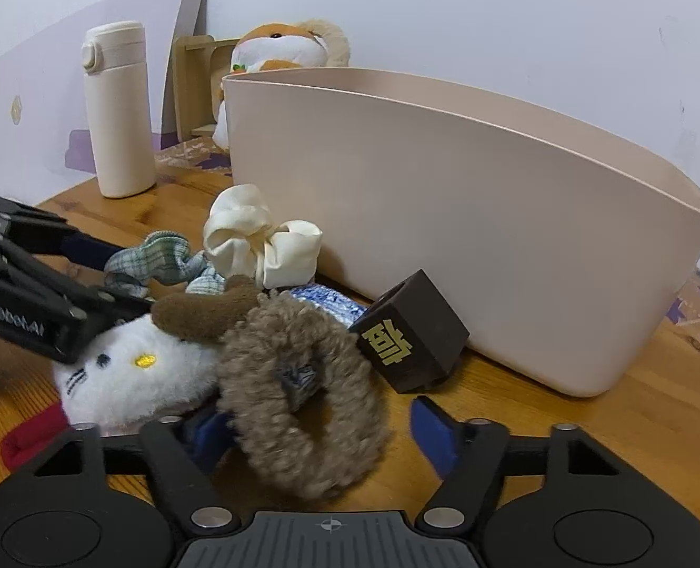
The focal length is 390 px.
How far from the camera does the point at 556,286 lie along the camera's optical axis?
5.91 inches

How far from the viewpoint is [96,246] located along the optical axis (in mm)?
194

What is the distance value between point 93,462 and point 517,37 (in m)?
0.52

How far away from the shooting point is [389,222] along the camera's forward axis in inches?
7.30

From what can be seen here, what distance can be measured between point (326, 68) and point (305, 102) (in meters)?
0.17

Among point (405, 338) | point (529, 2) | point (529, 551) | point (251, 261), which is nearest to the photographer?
point (529, 551)

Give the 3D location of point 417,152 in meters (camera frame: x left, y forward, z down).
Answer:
(-0.028, 0.156, -0.055)

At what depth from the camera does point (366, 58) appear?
0.46m

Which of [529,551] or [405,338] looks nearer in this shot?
[529,551]

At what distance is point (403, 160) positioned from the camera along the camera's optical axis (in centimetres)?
16.2

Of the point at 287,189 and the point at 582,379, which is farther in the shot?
the point at 287,189

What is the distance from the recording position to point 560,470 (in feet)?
0.21

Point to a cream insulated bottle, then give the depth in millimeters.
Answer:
[120,111], 300 millimeters

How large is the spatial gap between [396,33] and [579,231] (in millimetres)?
424

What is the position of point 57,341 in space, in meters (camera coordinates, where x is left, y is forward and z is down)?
(0.104, 0.111, 0.019)

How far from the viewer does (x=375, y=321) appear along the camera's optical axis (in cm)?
16.5

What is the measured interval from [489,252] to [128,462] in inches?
5.97

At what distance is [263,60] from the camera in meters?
0.35
